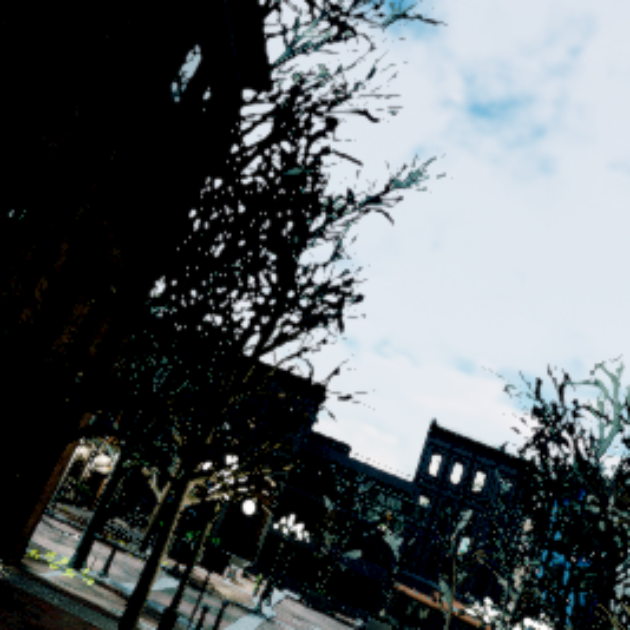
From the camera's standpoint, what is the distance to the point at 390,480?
2203 inches

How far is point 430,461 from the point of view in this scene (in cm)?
5751

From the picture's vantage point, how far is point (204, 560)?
55.8 feet

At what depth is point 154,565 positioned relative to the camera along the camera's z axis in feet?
47.0

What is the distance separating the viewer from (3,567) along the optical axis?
17314mm

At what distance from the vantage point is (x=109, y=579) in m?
22.4
